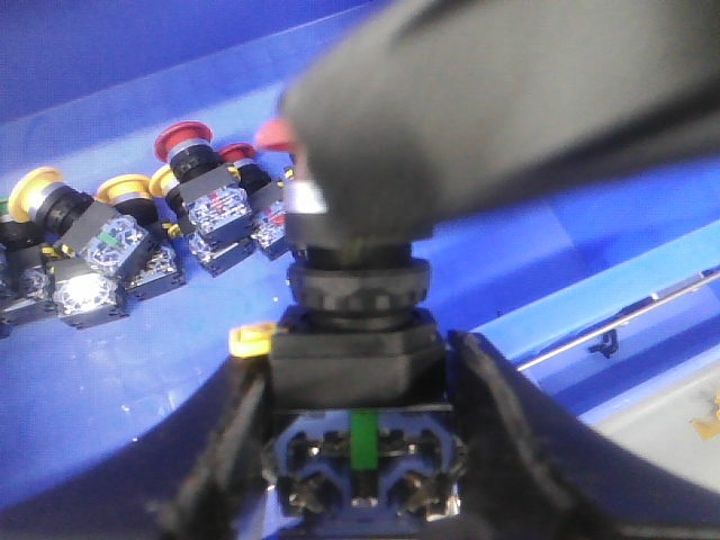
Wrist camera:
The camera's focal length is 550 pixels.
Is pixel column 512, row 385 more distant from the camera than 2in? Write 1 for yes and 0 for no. 1
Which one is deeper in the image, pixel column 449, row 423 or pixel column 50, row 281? Of the two, pixel column 50, row 281 and pixel column 449, row 423, the farther is pixel column 50, row 281.
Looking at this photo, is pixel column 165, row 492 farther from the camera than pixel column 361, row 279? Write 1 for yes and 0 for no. 0
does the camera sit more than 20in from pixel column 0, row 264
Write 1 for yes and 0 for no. 0
